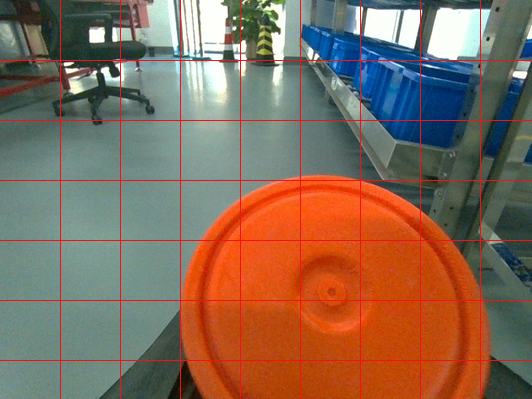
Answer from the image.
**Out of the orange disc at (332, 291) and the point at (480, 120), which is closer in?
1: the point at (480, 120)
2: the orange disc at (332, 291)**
2: the orange disc at (332, 291)

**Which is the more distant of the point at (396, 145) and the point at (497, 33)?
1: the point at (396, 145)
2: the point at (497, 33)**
1: the point at (396, 145)

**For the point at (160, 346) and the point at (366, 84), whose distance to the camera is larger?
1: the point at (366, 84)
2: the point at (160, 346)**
1: the point at (366, 84)

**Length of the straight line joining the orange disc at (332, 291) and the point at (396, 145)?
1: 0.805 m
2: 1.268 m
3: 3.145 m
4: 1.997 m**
1: 0.805 m

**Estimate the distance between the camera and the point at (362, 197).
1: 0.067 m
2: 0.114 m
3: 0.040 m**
1: 0.067 m

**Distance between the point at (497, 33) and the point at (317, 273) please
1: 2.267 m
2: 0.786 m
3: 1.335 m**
2: 0.786 m

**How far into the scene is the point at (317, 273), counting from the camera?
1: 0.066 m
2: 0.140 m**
1: 0.066 m

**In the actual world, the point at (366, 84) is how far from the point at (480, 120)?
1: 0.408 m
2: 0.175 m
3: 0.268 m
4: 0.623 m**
4: 0.623 m

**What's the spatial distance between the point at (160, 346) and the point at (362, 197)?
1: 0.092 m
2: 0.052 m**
2: 0.052 m

